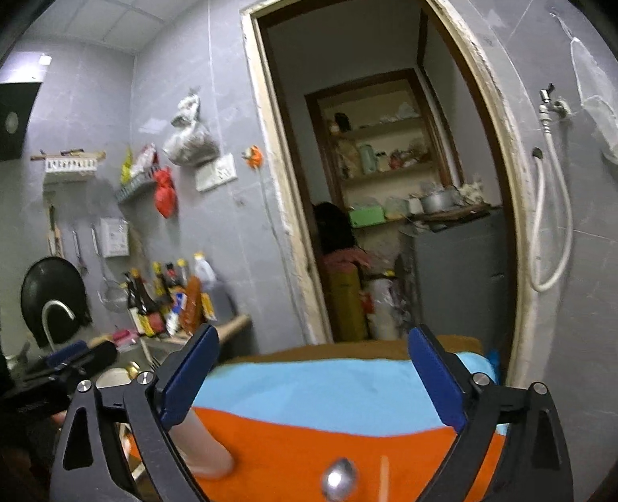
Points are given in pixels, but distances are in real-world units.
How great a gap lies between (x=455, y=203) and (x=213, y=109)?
4.079 feet

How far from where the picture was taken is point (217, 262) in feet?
2.721

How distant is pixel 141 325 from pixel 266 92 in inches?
36.88

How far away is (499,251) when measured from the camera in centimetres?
84.3

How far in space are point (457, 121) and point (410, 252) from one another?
0.928 m

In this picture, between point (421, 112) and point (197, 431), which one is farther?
point (421, 112)

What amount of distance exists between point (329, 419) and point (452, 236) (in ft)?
2.921

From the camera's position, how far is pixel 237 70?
67.9 centimetres

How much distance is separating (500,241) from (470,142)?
2.044ft

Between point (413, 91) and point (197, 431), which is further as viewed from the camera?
point (413, 91)

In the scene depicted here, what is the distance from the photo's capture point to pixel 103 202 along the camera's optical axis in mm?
780

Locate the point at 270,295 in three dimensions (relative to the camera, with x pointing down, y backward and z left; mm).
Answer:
(143, -783, 125)

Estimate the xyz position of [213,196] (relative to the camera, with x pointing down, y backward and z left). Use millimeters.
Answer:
(-189, -786, 328)

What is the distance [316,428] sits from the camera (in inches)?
10.32

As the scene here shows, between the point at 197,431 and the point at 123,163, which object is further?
the point at 123,163

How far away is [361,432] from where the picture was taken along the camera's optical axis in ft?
0.785

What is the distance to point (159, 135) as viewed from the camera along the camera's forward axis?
2.739 ft

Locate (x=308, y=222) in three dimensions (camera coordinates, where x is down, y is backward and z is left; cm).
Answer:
(-9.3, -79.1, 0.1)

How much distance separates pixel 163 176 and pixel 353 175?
4.720 feet

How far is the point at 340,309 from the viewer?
5.212 feet

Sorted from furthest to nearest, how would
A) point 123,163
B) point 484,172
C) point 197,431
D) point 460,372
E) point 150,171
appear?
point 484,172 → point 123,163 → point 150,171 → point 197,431 → point 460,372

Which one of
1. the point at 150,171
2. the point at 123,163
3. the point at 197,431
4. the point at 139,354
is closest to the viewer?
the point at 197,431

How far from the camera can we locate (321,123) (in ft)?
5.931
